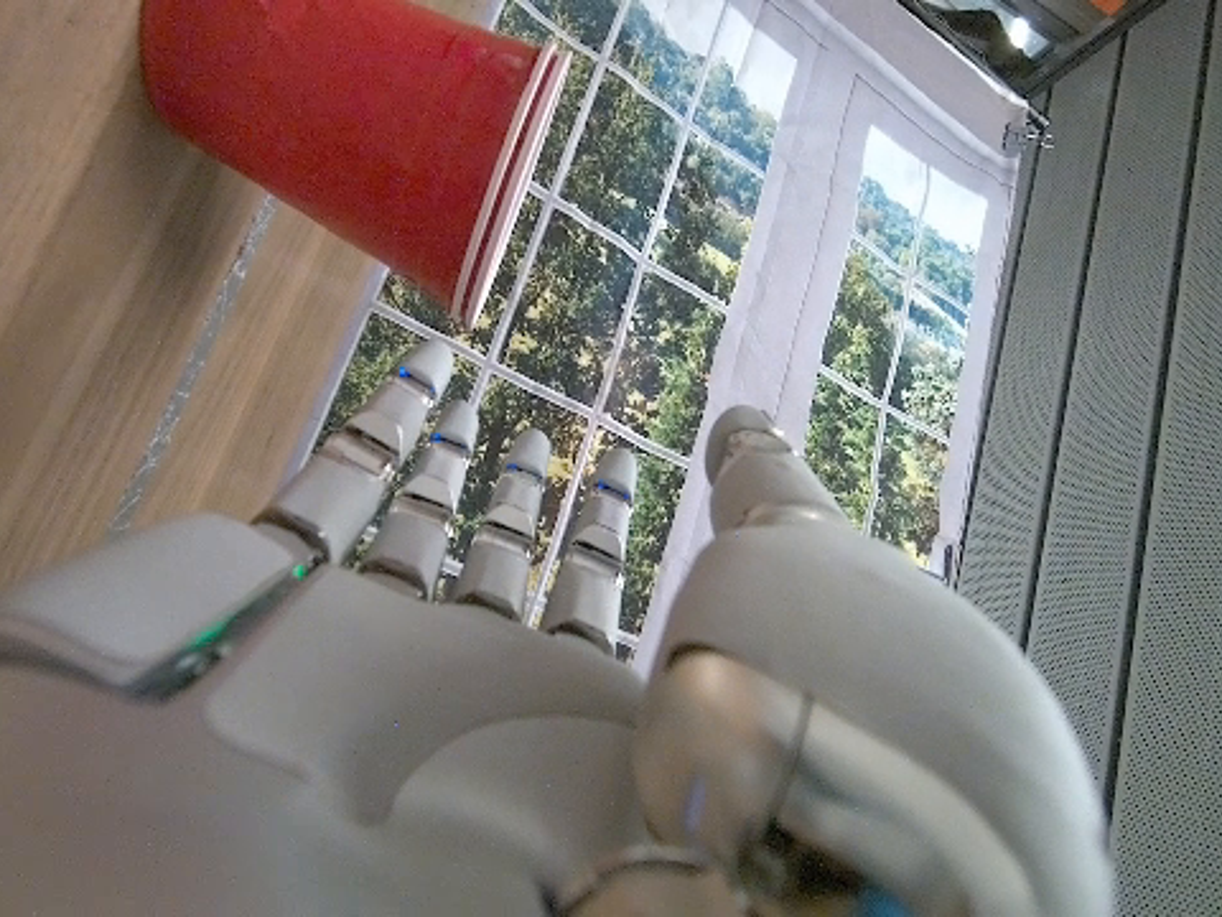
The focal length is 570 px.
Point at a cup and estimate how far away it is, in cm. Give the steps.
Location: (344, 115)
Edge pixels: (141, 54), (522, 191)
Size in the image = sqrt((522 - 141)^2 + (191 - 54)^2) = 405 px
Actual size ≈ 12.9 cm
Distance = focal length * actual size / size in the image = 570 * 12.9 / 405 = 18.2 cm
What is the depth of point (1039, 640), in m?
1.322
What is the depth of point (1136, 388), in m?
1.350
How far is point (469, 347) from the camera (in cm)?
61.1
